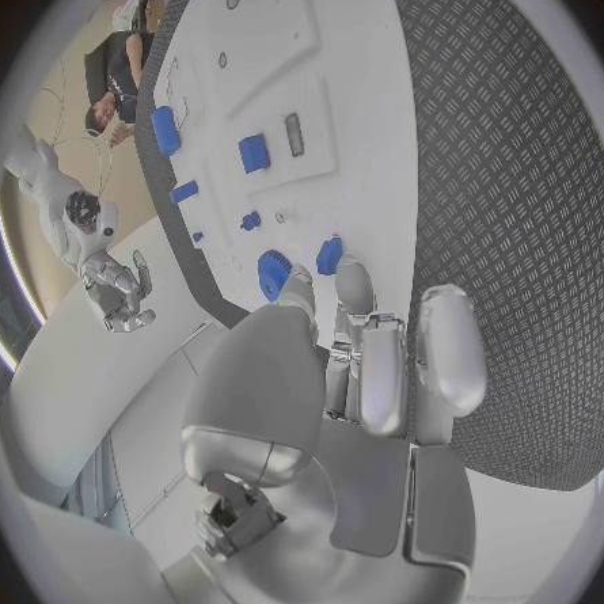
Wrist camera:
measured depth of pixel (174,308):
1.223 m
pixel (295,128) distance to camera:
0.104 m
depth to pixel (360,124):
0.087 m
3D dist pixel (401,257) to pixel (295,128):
0.101 m
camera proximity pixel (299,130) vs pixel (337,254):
Pixel (299,130)
